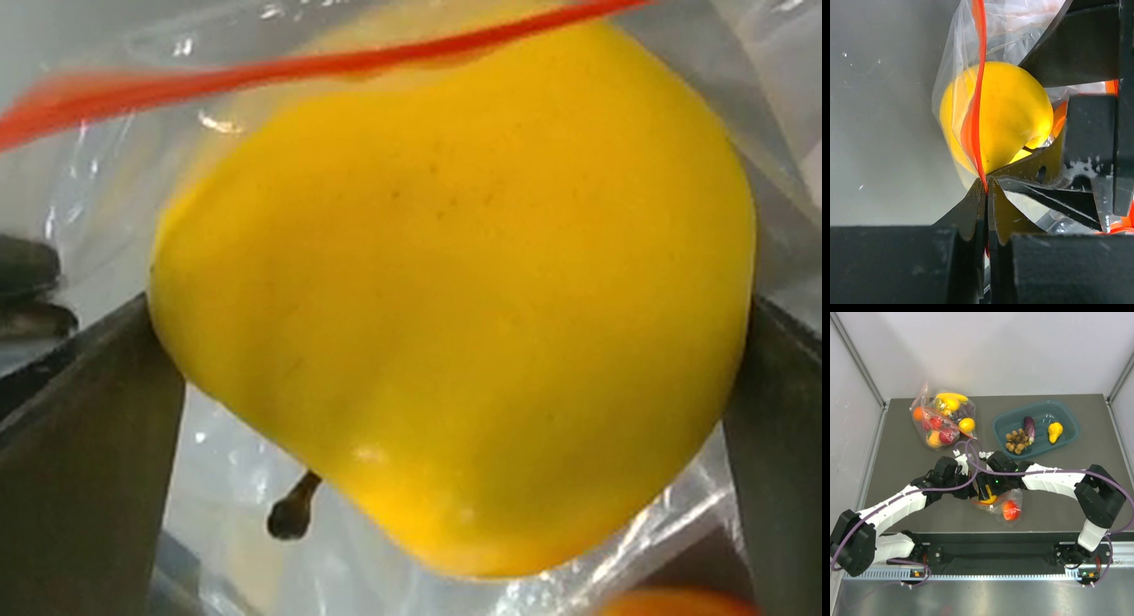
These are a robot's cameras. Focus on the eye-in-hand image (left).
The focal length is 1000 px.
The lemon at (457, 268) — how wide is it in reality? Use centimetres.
About 6.8 centimeters, judging by the image.
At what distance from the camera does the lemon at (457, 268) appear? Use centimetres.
That's 11.3 centimeters.
